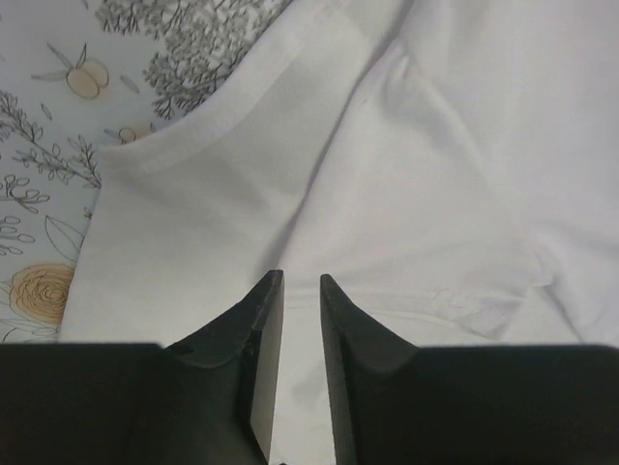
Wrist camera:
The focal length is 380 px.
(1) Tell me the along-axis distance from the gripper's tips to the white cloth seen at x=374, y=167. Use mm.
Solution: 59
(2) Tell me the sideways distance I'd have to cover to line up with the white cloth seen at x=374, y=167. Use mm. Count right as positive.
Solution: +35
